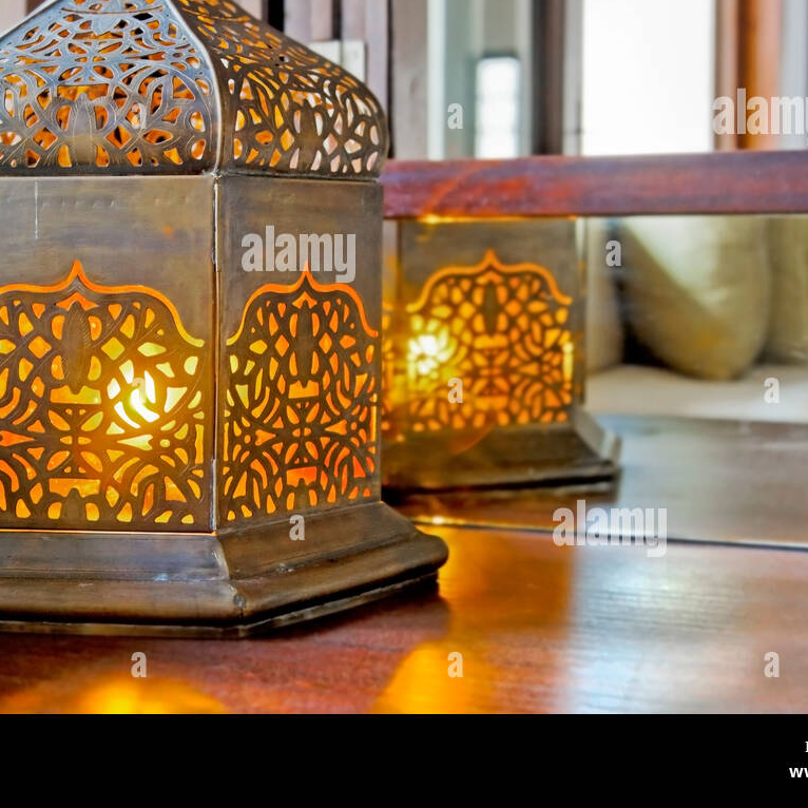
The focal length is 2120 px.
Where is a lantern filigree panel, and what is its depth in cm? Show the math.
Position in the image: (75, 352)
Edge pixels: (75, 179), (75, 528)
Size in the image = 528 - 179 = 349 px
True size ≈ 18.5 cm
Depth = focal length × true size / size in the image = 2120 × 18.5 / 349 = 112.4 cm
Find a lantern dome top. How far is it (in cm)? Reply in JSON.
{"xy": [138, 85], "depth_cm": 111.3}
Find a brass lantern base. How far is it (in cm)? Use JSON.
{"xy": [129, 572], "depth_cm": 111.5}
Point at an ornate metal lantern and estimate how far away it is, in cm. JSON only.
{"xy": [137, 323], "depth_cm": 112.4}
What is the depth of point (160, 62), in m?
1.124
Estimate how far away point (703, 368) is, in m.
1.598
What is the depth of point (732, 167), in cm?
129.1
